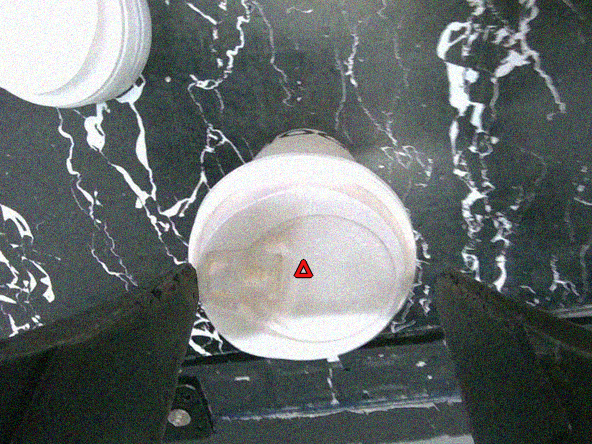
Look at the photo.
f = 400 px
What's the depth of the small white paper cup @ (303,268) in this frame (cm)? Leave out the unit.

14.5

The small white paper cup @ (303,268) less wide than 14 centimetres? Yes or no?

yes

